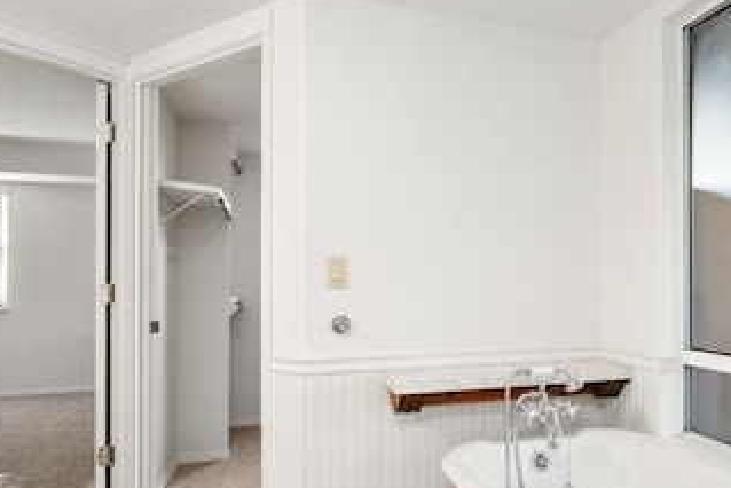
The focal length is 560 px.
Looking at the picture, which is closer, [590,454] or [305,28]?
[590,454]

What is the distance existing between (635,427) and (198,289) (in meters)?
2.85

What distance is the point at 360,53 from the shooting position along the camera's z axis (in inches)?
90.8

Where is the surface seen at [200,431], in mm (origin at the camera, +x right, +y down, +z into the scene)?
(-991, 1224, 3888)

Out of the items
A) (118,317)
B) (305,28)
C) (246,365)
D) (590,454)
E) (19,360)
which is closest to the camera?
(590,454)

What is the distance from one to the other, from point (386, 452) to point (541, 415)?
0.65 meters

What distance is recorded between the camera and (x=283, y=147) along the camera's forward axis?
2.34 metres

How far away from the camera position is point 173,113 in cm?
384

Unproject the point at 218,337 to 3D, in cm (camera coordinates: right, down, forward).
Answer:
(-89, 63, 397)

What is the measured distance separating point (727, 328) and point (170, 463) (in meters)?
3.23

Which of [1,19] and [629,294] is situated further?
[1,19]

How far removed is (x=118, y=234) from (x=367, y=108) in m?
1.42

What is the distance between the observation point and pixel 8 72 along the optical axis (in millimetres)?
3934

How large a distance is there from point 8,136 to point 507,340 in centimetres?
545

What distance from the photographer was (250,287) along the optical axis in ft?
16.0

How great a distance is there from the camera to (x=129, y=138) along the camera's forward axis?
118 inches

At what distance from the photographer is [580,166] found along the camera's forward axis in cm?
241

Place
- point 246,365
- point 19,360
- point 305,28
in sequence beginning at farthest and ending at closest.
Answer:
1. point 19,360
2. point 246,365
3. point 305,28

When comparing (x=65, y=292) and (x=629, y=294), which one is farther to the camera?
(x=65, y=292)

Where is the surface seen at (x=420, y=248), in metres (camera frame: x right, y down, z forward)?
(0.25, 0.02, 2.29)

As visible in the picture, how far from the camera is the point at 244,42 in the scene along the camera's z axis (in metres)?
2.51

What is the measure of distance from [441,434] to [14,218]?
17.8 feet

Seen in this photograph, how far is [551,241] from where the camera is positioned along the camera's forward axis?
237 centimetres
